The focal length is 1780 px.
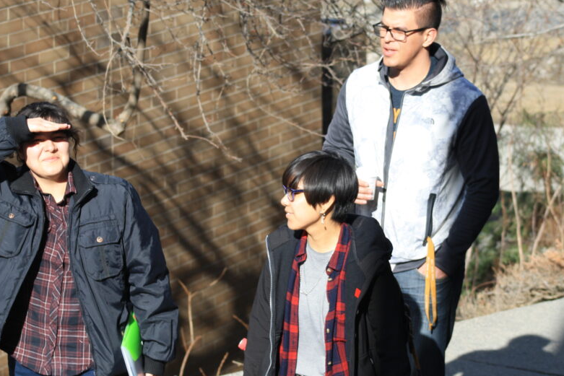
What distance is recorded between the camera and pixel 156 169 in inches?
562

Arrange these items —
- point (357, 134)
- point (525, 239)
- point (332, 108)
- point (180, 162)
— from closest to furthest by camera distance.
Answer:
point (357, 134) < point (180, 162) < point (332, 108) < point (525, 239)

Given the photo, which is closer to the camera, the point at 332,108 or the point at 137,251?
the point at 137,251

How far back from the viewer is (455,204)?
725 centimetres

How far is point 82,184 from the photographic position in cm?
627

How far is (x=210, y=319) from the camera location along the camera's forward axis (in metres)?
15.6

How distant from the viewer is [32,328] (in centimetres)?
629

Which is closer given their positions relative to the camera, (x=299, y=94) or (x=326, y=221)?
(x=326, y=221)

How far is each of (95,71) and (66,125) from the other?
707 centimetres

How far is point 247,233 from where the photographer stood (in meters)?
16.2

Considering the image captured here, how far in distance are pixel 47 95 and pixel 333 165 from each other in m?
3.10

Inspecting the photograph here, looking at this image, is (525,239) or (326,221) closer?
(326,221)

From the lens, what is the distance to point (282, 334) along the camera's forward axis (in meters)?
5.91

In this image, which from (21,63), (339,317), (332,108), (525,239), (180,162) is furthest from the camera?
(525,239)

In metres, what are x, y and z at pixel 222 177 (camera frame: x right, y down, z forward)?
(-0.52, -0.09, 15.56)

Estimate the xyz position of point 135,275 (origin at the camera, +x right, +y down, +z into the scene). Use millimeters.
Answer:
(-522, 311, 6336)

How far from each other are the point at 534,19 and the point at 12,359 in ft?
43.0

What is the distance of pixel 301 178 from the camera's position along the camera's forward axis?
19.1 feet

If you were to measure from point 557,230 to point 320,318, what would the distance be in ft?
50.4

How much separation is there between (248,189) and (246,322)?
1.26 meters

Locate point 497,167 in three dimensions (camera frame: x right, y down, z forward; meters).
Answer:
(0.84, -0.08, 6.97)

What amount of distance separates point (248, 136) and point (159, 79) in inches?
69.8

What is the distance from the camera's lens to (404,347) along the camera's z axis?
5878 millimetres
